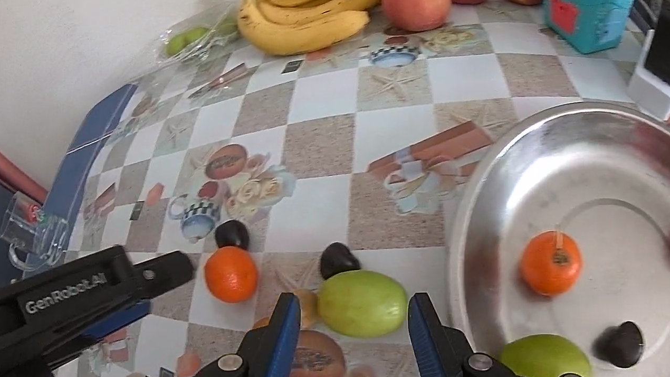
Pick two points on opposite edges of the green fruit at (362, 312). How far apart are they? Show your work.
True size ~ 3.7 cm
Endpoints: (362, 270), (362, 337)
Size in the image = 337 - 270 = 67 px
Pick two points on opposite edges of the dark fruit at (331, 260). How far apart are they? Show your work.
True size ~ 2.2 cm
Endpoints: (319, 264), (352, 254)
Size in the image = sqrt((352 - 319)**2 + (264 - 254)**2) = 34 px
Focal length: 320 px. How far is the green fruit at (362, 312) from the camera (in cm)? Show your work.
Distance = focal length * true size / size in the image = 320 * 3.7 / 67 = 17.7 cm
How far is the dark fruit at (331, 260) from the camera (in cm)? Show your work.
Distance = focal length * true size / size in the image = 320 * 2.2 / 34 = 20.7 cm
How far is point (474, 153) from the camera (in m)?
0.220
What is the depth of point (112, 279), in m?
0.095
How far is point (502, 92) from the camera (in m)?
0.234
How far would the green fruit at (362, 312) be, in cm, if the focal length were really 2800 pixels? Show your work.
Distance = focal length * true size / size in the image = 2800 * 3.7 / 67 = 154.6 cm
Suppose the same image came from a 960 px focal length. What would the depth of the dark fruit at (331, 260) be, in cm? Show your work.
Distance = focal length * true size / size in the image = 960 * 2.2 / 34 = 62.1 cm
